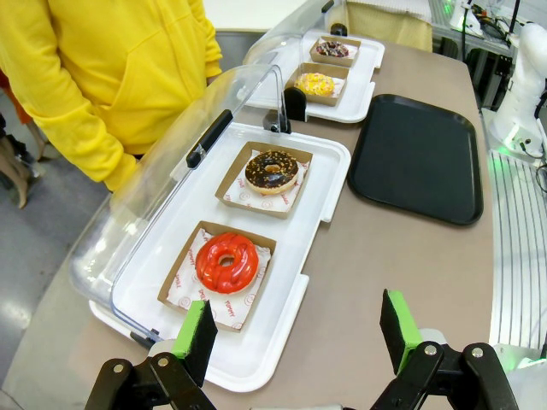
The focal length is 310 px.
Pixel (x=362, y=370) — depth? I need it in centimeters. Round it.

36 centimeters

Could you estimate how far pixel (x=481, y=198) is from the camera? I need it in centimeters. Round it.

50 centimeters

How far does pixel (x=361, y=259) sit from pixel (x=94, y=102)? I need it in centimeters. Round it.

58 centimeters

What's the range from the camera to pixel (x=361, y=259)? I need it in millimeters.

458 millimeters

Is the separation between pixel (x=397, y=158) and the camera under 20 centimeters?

no

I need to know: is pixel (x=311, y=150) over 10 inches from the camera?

yes

